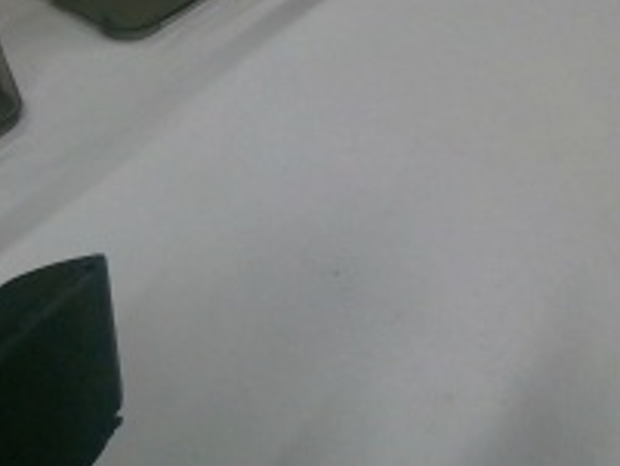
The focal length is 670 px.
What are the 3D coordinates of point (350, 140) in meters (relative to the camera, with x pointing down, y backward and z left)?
(-0.026, -0.189, -0.012)

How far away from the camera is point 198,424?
13.7cm

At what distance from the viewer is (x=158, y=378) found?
5.65 inches

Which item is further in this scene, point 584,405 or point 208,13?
point 208,13

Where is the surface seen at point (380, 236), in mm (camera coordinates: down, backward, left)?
(1, -168, -18)

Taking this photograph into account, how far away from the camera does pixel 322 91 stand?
201 mm

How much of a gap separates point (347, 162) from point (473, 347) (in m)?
0.063

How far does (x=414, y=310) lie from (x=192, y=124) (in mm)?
83

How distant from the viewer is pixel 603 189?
0.180m

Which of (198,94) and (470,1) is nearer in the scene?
(198,94)

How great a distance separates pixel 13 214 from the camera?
0.557ft

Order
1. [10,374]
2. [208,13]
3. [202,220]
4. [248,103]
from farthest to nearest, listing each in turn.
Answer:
[208,13] > [248,103] > [202,220] > [10,374]

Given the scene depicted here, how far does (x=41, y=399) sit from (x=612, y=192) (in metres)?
0.157

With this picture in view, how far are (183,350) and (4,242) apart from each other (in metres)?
0.053

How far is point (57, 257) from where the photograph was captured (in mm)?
162

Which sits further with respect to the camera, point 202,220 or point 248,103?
point 248,103

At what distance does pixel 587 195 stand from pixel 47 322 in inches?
5.87

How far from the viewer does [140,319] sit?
0.152 m

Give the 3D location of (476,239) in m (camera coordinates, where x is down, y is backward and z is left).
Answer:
(0.002, -0.168, -0.043)

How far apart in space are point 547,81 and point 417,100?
1.77 inches

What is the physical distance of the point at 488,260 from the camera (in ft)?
0.539

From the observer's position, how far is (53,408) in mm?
76

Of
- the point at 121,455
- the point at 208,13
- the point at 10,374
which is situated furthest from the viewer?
the point at 208,13
